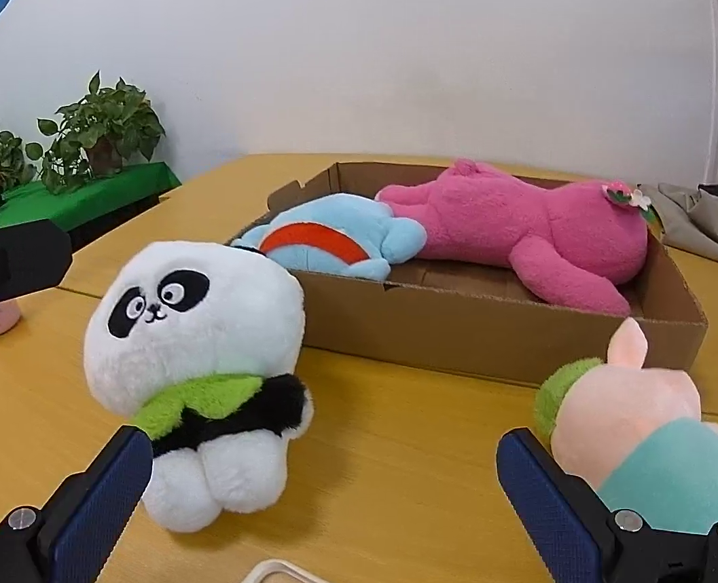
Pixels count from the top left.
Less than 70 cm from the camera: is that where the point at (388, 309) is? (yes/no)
Yes

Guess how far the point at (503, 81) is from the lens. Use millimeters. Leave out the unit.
856

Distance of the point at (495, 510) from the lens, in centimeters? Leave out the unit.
22.8

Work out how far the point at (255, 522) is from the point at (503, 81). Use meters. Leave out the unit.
0.990

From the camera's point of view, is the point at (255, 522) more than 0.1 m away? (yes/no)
Yes

